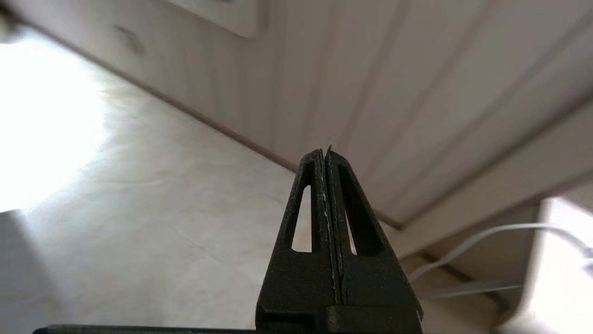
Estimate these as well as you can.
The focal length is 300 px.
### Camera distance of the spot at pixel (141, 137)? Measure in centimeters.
Around 115.8 cm.

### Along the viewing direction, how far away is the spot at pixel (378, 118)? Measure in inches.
I'd estimate 29.6 in.

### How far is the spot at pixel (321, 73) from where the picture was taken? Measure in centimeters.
Maybe 72.5 cm.

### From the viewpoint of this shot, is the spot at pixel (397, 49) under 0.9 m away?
yes

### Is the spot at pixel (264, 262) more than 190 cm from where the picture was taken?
no

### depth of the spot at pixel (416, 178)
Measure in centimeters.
Estimated at 86.1 cm.

